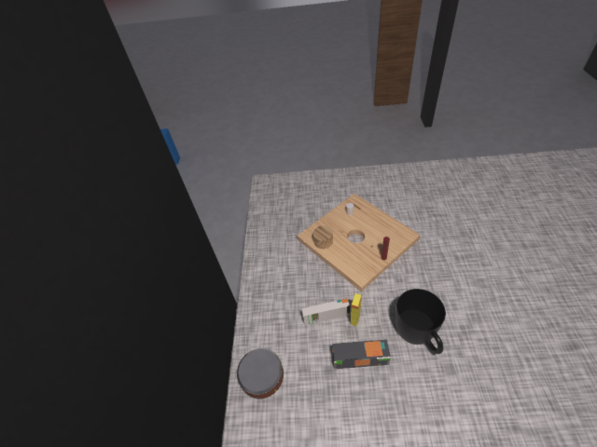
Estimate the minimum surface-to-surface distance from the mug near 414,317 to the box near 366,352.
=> 3.4 cm
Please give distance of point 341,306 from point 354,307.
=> 4.7 cm
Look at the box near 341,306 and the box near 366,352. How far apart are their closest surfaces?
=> 6.8 cm
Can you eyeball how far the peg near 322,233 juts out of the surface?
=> 3.2 cm
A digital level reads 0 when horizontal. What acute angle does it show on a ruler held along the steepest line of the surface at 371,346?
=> 0 degrees
